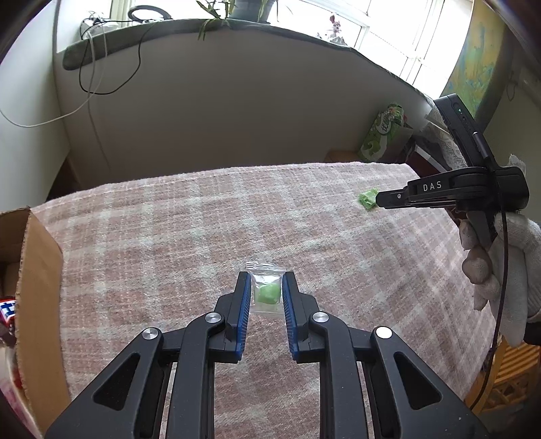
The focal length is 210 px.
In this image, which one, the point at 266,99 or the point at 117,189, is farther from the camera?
the point at 266,99

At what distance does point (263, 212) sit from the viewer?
0.686 ft

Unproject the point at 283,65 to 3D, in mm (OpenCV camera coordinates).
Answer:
(47, -448, 461)

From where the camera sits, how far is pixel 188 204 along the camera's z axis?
19.6 cm

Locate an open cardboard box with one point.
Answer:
[32, 270]

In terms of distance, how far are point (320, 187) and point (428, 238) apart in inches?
7.63

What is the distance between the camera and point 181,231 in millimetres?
176

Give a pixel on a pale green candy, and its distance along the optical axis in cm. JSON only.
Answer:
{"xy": [266, 293], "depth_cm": 11.6}

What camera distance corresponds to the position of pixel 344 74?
0.525 meters

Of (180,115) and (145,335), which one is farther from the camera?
(180,115)

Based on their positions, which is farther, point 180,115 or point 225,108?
point 225,108

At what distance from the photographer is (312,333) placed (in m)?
0.073

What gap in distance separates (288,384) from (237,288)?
9.1 centimetres

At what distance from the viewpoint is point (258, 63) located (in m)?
0.437

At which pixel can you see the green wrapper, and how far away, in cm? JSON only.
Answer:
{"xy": [368, 199], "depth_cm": 26.0}

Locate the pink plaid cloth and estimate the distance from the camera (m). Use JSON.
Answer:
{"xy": [189, 236], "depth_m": 0.175}

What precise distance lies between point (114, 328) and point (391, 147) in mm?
985

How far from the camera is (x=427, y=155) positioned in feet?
2.366

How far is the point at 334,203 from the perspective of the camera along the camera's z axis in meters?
0.242

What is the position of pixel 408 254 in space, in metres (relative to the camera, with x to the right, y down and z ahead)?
(0.182, 0.038, 0.220)

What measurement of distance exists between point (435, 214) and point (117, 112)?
0.771 meters
